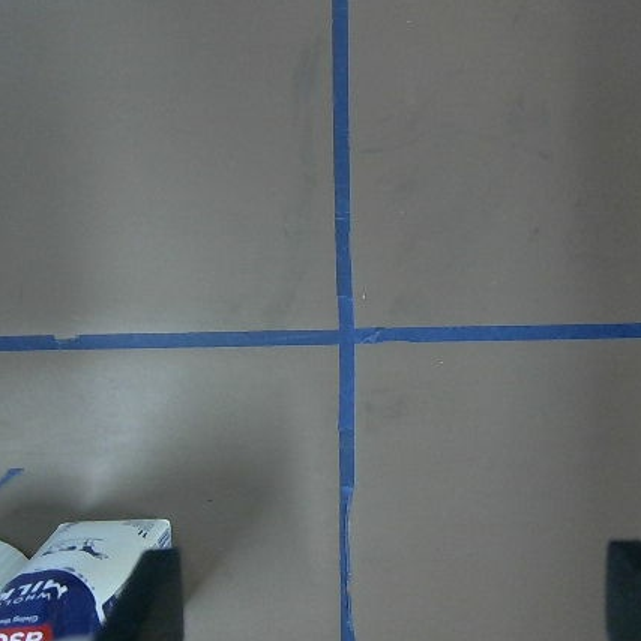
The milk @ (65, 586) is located 0.283 m from the end effector's fingertips.
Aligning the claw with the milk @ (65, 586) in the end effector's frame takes 0.159 m left and 0.116 m down.
